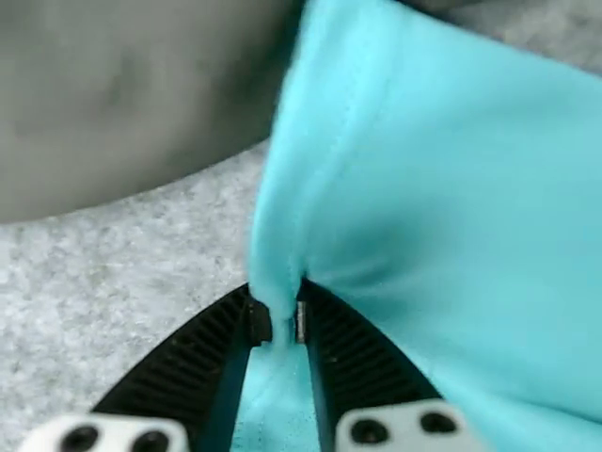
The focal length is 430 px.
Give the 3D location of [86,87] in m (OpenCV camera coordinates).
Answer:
(-0.043, -0.028, 0.091)

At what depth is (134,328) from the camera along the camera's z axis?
0.409 ft

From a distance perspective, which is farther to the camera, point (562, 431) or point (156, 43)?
point (562, 431)

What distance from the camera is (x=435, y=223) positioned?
4.44 inches

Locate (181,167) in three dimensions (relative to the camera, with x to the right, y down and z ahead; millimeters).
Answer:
(-26, -13, 101)

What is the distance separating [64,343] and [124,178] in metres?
0.060

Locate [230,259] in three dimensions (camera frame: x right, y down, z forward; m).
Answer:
(-0.016, 0.010, 0.114)

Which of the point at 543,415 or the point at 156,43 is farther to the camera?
the point at 543,415

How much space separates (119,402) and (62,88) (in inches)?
2.55

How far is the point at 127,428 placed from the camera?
0.072 meters

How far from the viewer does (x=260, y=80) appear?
95mm

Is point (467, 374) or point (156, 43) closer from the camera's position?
point (156, 43)

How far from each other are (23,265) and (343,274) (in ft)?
0.284

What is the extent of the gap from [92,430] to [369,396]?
50 millimetres

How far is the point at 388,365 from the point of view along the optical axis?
0.091 m

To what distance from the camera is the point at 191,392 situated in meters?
0.085

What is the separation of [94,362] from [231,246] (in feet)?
0.197

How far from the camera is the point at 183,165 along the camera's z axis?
101 mm

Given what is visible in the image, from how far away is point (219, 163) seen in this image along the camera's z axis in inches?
4.04

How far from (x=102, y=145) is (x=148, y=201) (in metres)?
0.017

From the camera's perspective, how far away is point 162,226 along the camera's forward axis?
0.110m
